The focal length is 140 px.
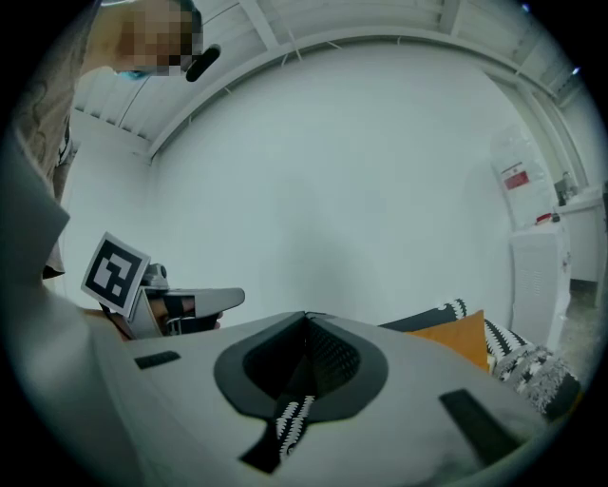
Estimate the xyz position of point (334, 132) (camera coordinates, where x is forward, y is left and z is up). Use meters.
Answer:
(0.654, -0.157, 0.591)

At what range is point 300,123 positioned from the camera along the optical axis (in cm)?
71.1

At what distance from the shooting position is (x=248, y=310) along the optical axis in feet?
2.471

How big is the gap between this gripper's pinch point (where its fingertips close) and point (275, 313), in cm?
69.5

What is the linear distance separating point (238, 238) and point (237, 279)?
239 millimetres

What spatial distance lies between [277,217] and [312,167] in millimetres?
308

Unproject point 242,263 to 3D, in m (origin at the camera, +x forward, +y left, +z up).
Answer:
(0.771, 0.356, -0.120)

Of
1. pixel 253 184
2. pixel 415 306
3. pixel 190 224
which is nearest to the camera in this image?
pixel 415 306

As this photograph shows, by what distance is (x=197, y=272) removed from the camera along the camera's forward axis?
0.888 metres

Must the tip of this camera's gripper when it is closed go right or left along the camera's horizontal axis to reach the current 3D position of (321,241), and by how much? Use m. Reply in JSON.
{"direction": "right", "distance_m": 0.080}

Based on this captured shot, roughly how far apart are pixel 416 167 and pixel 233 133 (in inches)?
47.76

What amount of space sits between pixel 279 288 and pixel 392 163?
0.832 metres

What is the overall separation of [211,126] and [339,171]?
128.6 centimetres

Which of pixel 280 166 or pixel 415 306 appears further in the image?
pixel 280 166

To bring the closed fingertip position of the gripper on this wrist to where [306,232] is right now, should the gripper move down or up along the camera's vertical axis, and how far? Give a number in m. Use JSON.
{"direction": "up", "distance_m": 0.101}

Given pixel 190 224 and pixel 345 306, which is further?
pixel 190 224

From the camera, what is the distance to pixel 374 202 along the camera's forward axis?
59.5cm

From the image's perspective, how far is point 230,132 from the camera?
87.1 centimetres

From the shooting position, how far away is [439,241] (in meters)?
0.507

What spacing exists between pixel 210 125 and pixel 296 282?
156.2cm

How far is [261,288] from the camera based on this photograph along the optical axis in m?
0.732

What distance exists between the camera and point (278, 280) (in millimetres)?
706

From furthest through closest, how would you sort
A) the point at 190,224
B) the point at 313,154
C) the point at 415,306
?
the point at 190,224
the point at 313,154
the point at 415,306

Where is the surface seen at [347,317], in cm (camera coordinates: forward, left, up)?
(60.3, -19.1, -34.2)

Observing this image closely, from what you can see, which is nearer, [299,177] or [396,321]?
[396,321]

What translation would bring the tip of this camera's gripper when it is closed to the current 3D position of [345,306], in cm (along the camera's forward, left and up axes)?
(50.5, -18.8, -24.0)

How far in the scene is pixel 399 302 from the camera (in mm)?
547
